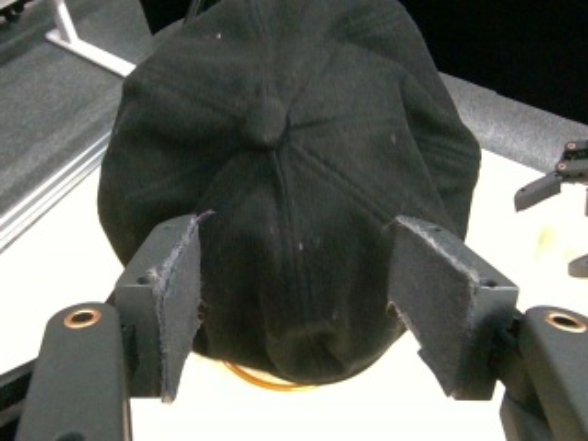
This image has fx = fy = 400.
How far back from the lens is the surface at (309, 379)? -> 212 millimetres
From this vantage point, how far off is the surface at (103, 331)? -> 59 millimetres
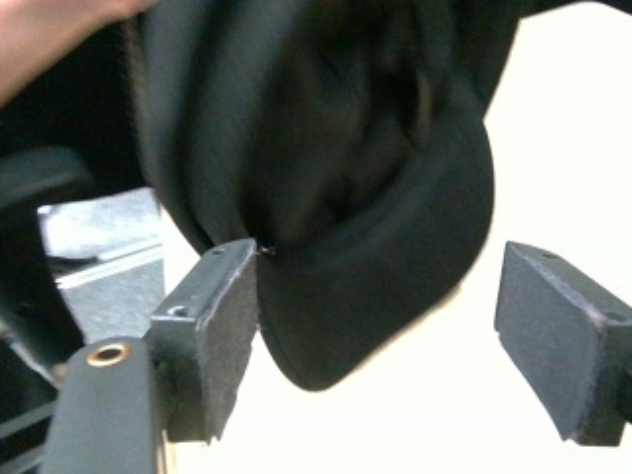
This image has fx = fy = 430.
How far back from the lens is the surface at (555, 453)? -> 219 millimetres
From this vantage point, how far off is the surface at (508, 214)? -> 332 millimetres
